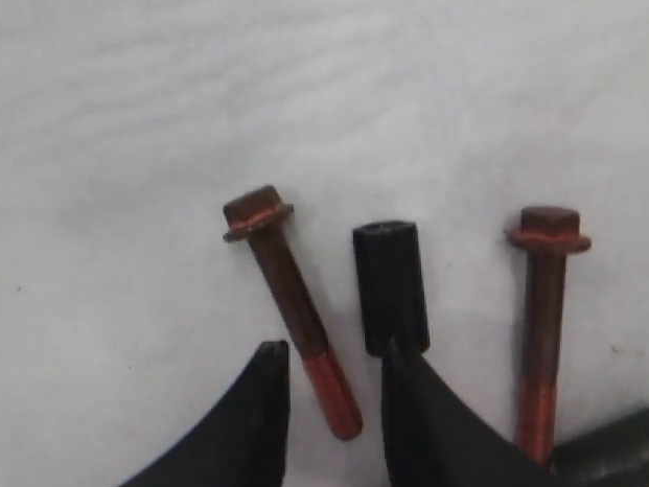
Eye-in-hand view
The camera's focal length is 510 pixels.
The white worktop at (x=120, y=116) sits 13.8 centimeters from the camera.
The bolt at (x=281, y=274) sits 13.7 centimeters from the camera.
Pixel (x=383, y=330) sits 13.6 centimeters from the camera.
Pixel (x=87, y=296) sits 14.8 centimeters from the camera.
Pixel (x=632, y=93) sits 12.7 centimeters from the camera.
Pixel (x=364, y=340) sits 14.6 centimeters from the camera.
